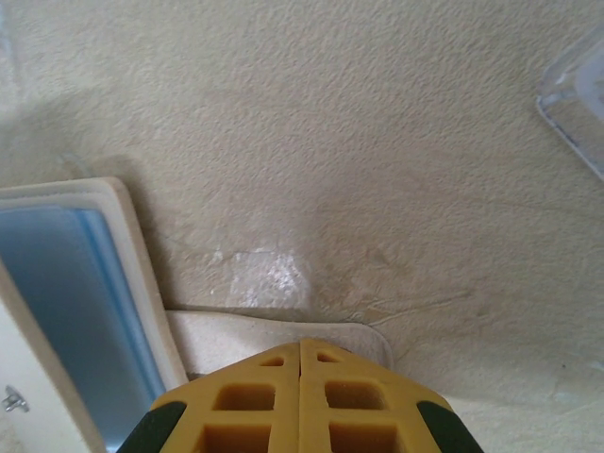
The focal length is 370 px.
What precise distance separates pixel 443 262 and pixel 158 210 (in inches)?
2.78

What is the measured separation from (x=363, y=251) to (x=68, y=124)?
0.083 m

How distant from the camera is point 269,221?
0.087m

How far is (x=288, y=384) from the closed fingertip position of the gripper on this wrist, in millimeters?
24

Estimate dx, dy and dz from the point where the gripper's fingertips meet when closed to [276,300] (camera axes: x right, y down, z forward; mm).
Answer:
(-7, -14, 1)

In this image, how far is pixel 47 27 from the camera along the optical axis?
87mm

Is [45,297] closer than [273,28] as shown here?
No

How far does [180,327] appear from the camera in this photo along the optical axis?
110 mm

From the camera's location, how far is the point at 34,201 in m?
0.098

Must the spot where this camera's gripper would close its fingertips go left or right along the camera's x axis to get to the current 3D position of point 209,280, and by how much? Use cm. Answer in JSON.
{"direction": "left", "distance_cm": 2.5}

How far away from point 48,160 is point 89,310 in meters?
0.044

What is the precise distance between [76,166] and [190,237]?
3.8 cm

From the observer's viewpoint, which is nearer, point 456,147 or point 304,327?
point 456,147

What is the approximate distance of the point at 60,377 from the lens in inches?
3.45

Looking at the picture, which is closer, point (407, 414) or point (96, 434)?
point (407, 414)

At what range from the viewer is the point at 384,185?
0.244 feet

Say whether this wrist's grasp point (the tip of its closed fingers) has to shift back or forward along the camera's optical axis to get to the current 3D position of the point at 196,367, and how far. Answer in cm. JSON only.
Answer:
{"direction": "forward", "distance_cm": 2.1}

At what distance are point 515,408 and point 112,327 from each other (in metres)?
0.104

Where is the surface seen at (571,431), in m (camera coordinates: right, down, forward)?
(0.059, 0.045, 0.081)

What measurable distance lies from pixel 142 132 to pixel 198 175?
0.057 ft

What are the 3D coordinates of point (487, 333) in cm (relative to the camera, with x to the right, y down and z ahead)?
(4.0, 2.3, 7.9)

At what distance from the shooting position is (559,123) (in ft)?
0.198

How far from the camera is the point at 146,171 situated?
9.3 centimetres

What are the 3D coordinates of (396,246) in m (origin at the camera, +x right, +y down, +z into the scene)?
(0.020, 0.005, 0.078)

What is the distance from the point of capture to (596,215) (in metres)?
0.064
